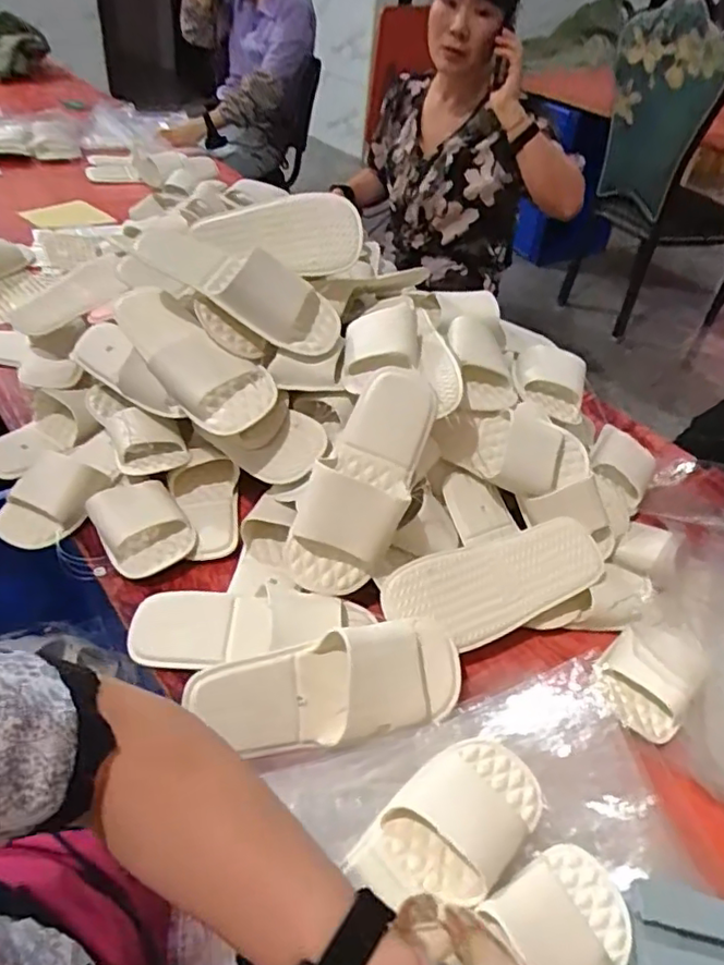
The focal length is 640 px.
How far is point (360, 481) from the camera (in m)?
0.717
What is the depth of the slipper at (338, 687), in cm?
63.1
